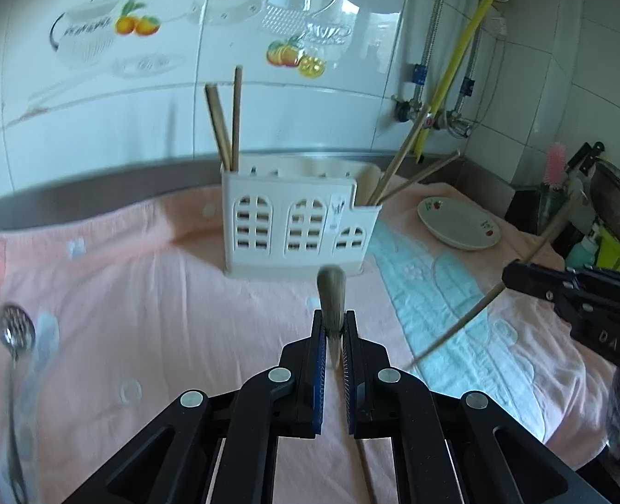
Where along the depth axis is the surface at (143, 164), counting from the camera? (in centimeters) The surface at (143, 164) sits about 34.6 centimeters away.
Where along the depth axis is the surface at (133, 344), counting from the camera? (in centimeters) The surface at (133, 344) sits about 25.0 centimeters away.
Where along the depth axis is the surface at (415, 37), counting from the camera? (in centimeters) The surface at (415, 37) sits about 39.4 centimeters away.
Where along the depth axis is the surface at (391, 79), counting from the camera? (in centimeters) The surface at (391, 79) sits about 43.9 centimeters away.
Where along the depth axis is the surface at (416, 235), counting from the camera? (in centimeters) The surface at (416, 235) sits about 50.8 centimeters away.
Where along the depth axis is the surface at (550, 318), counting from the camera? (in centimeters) The surface at (550, 318) sits about 34.0 centimeters away.
